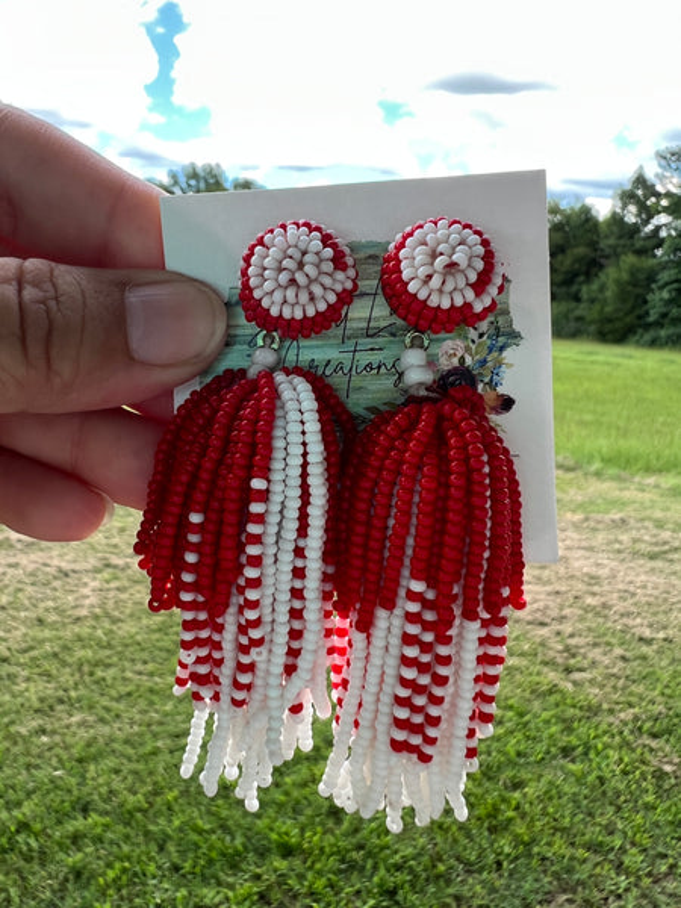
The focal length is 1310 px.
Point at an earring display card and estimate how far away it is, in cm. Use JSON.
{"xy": [370, 317], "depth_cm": 21.6}
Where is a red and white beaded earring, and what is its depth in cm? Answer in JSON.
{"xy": [429, 545], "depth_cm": 20.4}
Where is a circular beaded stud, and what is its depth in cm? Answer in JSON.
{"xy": [442, 276], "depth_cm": 20.8}
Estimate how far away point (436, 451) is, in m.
0.207
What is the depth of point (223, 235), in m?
0.218
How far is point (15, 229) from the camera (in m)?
0.270
